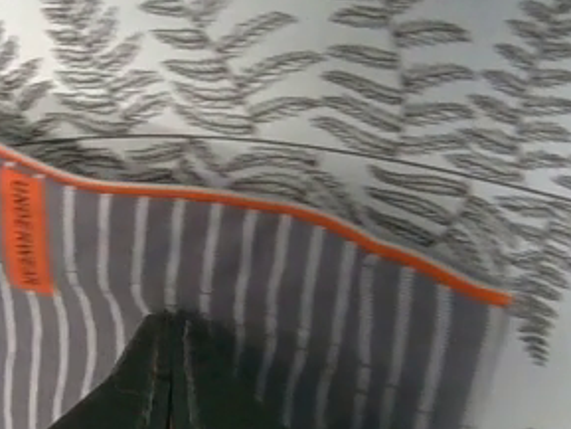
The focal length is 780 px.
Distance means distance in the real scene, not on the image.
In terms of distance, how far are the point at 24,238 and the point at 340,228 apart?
62 millimetres

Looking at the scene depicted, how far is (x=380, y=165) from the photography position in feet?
0.443

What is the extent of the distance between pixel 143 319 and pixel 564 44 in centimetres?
8.1

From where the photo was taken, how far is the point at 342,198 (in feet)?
0.454

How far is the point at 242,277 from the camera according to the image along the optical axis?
0.462 feet

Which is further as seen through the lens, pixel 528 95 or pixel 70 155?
pixel 70 155

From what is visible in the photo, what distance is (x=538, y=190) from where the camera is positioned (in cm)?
13.0

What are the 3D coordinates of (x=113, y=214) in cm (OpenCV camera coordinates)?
(-3.1, 0.0, 14.0)

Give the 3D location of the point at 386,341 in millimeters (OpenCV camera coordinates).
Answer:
(17, 22, 140)

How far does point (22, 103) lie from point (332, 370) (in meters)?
0.079

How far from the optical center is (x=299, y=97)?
0.135 meters

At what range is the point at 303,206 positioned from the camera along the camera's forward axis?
137 millimetres

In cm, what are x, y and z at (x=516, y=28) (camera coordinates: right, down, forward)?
(3.5, -2.8, 12.4)

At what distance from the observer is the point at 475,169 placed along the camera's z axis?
132mm

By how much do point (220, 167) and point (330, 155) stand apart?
0.020 metres

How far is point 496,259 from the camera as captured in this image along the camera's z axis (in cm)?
13.5

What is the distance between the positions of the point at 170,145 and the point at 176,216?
1.4 centimetres

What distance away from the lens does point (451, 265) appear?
13.7 cm

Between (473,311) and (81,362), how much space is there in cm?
7.8
